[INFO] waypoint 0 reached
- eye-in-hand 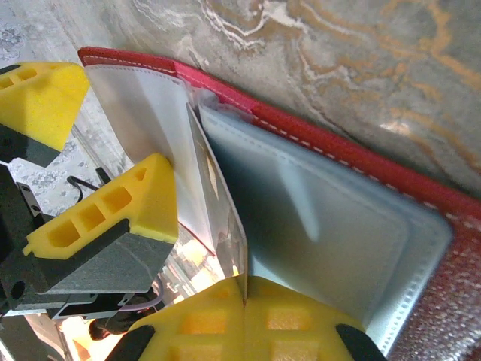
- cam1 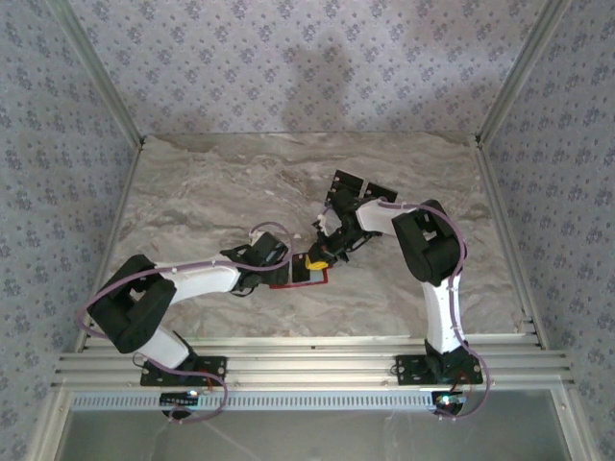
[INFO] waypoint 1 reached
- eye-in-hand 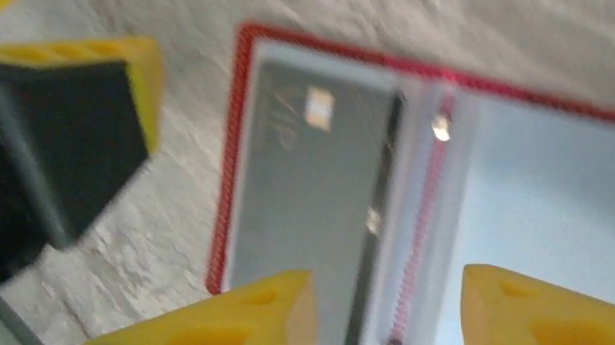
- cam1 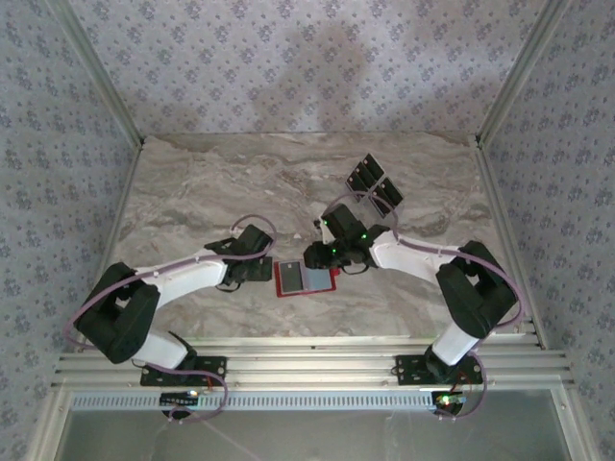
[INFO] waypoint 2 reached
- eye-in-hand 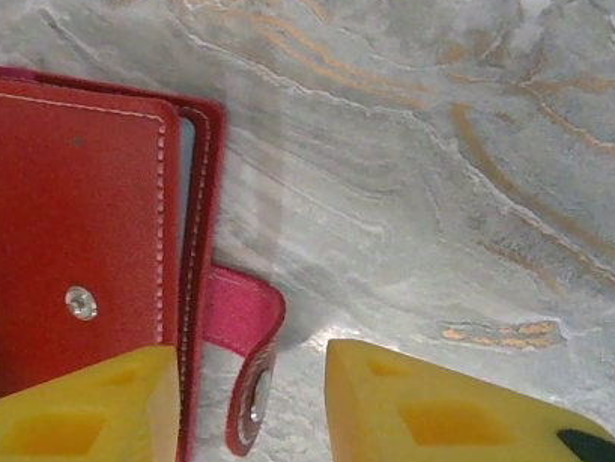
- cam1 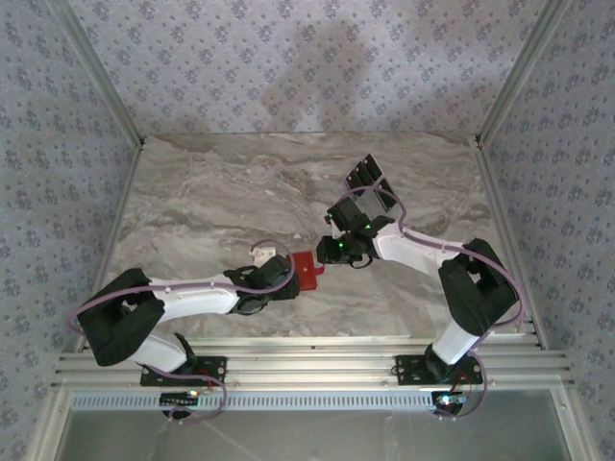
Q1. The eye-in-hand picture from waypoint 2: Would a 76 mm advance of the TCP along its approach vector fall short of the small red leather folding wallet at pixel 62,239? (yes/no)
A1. no

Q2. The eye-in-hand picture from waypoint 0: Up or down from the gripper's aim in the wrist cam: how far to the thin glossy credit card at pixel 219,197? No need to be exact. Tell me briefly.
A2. Move 29 mm up.

